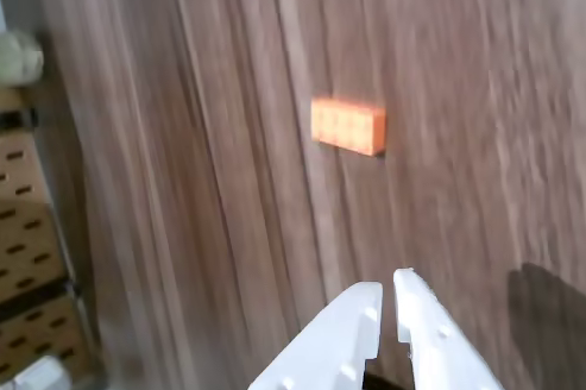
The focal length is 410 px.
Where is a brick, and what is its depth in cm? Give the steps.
Position in the image: (348, 124)
Edges: (342, 148), (354, 102)
Apparent span = sqrt((354 - 342)^2 + (148 - 102)^2) = 48 px
True span: about 1.9 cm
Depth = focal length * true span / apparent span = 410 * 1.9 / 48 = 16.2 cm
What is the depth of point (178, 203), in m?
0.28
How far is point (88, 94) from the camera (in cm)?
34.4
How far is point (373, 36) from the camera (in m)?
0.15
